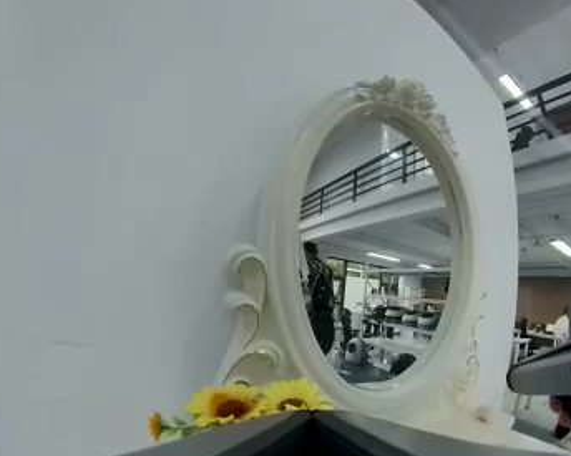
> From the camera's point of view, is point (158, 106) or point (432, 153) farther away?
Point (432, 153)
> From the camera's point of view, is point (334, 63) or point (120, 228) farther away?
Point (334, 63)
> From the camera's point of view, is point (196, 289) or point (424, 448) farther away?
Point (196, 289)
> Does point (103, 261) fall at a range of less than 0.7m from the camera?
Yes
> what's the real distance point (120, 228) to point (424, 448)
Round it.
0.38m
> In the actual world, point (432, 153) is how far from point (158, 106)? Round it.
0.56m
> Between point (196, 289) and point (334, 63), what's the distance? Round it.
0.49m
